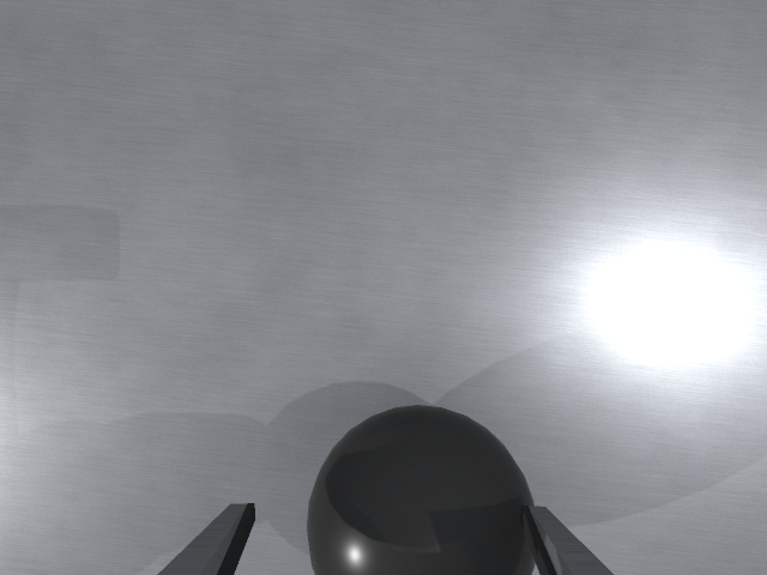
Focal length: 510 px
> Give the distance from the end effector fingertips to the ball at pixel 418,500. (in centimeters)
1.2 centimetres
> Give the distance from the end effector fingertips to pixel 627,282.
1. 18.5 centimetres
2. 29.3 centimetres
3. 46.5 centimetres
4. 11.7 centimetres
4
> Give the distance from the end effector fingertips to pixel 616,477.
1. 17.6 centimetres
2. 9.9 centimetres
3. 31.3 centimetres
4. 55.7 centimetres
2
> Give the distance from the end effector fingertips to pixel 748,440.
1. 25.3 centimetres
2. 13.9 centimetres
2
